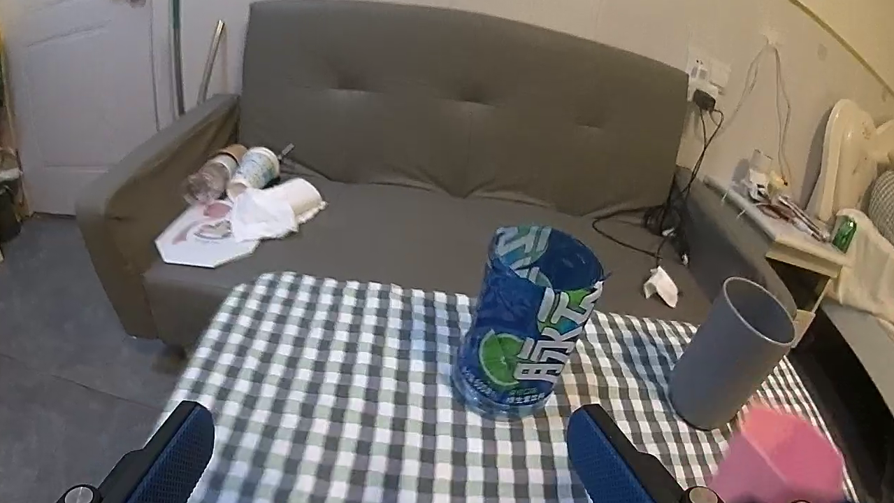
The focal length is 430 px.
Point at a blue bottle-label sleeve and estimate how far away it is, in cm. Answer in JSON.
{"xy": [527, 323], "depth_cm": 21.0}
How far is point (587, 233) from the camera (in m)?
0.928
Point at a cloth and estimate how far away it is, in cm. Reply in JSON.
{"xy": [336, 365], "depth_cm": 28.9}
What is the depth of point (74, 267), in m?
1.142
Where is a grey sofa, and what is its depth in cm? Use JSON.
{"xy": [440, 141], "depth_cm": 98.1}
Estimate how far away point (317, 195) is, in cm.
88.2
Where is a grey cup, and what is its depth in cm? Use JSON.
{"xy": [730, 351], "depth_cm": 21.5}
